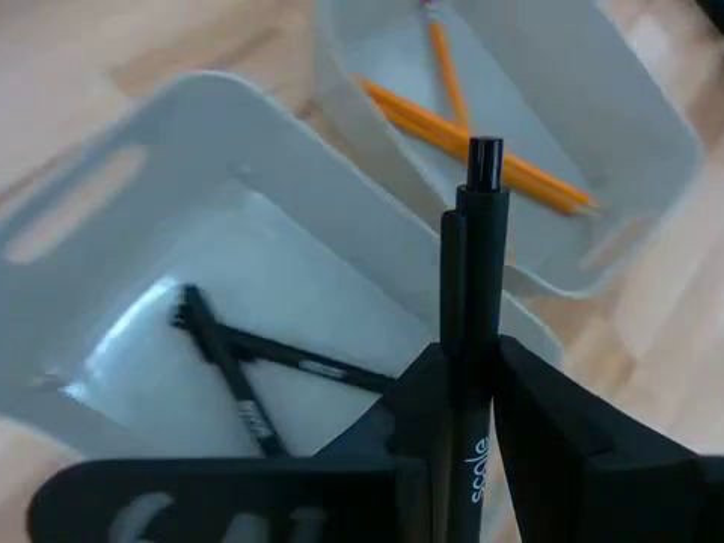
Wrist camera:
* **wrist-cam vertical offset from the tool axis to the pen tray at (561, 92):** Up 0.060 m.
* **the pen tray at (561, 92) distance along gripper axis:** 0.240 m.
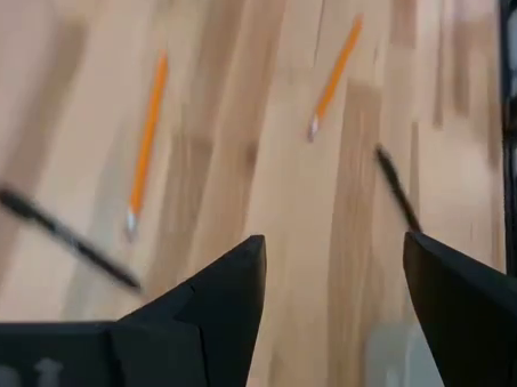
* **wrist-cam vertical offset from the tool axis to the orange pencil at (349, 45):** Up 0.062 m.
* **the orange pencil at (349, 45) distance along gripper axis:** 0.374 m.
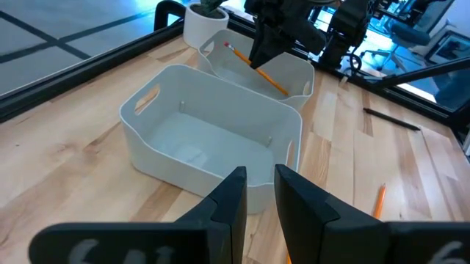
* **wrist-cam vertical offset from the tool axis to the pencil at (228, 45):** Up 0.061 m.
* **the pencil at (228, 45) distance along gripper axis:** 0.414 m.
